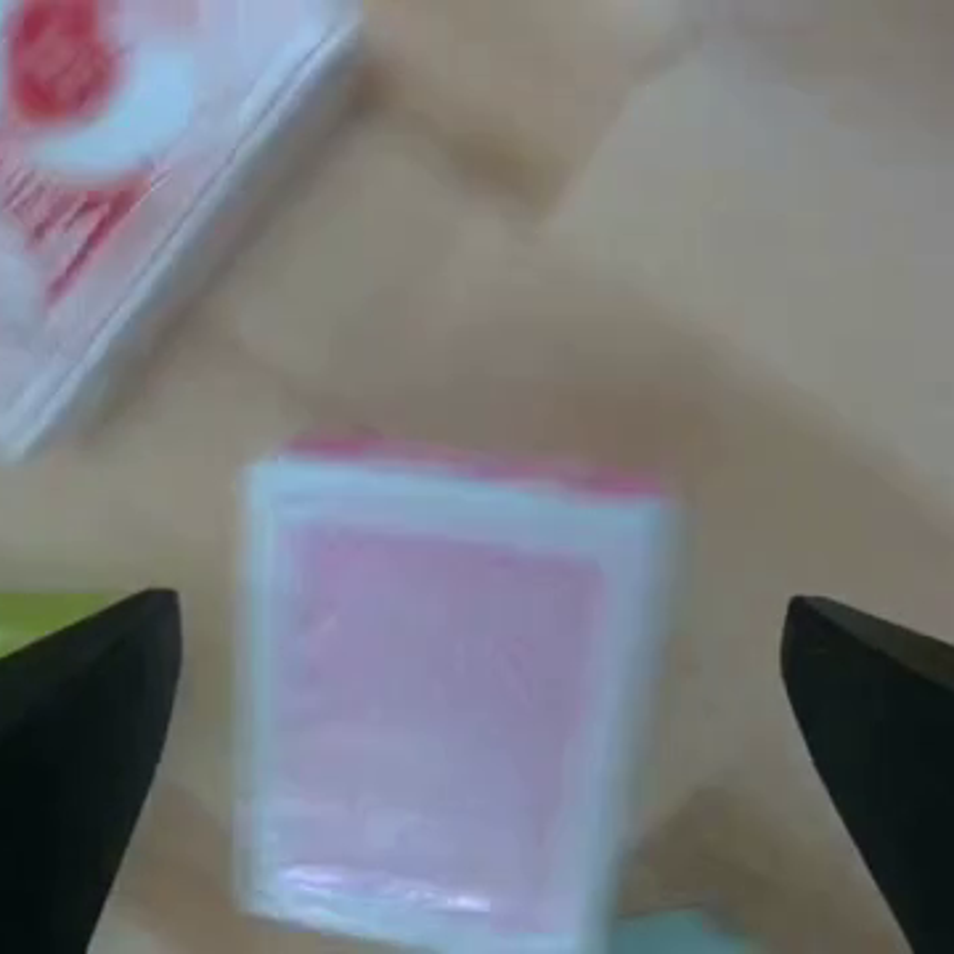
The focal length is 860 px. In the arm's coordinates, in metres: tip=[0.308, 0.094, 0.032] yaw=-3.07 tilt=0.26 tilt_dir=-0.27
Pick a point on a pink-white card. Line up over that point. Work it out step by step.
Pink-white card: at (446, 692)
Where the gripper would land: (517, 553)
Error right in the picture ≈ -0.011 m
Error up in the picture ≈ -0.026 m
Picture right, in the arm's axes = (cos(yaw), sin(yaw)) = (cos(-3.07), sin(-3.07)) = (-0.997, -0.072)
Picture up, in the arm's axes = (-sin(yaw), cos(yaw)) = (0.072, -0.997)
Move = error right × picture right + error up × picture up = -0.011 × (-0.997, -0.072) + (-0.026) × (0.072, -0.997) = (0.009, 0.027) m
Target = tip + move = (0.308, 0.094) + (0.009, 0.027) = (0.317, 0.121) m
Distance to move = √(0.009² + 0.027²) = 0.028 m
Lined up before the move (within 0.02 m)? 0.028 ≥ 0.02, so no
